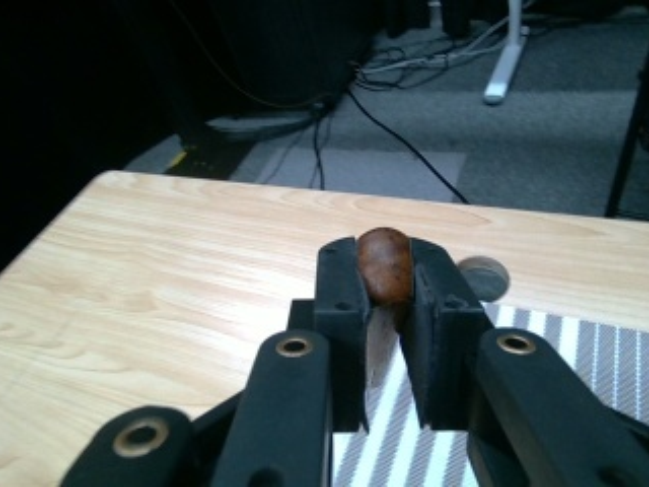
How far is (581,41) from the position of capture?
1651 millimetres

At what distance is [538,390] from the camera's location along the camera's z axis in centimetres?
5.8

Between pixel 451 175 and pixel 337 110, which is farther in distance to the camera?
pixel 337 110

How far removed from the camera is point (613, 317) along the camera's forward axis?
31.3 cm

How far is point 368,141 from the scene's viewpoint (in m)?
1.606

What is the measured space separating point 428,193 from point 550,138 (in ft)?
1.404

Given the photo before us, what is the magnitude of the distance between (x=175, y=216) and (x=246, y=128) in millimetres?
1308

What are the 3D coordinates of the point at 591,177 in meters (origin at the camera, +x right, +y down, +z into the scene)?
(0.755, -0.187, 1.211)

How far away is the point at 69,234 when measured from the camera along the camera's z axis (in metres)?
0.569

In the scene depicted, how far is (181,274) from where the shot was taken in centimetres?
46.7

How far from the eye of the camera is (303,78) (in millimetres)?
1633

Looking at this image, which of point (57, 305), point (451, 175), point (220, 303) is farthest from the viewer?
point (451, 175)

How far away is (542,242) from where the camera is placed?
14.58 inches

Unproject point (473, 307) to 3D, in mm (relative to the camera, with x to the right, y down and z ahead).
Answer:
(26, 11, 74)

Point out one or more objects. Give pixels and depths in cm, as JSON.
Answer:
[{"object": "rounded brown handle", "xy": [384, 264], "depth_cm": 9.1}]

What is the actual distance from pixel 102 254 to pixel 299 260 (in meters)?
0.252

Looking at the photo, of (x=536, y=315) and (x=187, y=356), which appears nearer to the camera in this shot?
(x=536, y=315)

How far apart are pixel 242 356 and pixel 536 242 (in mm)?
271
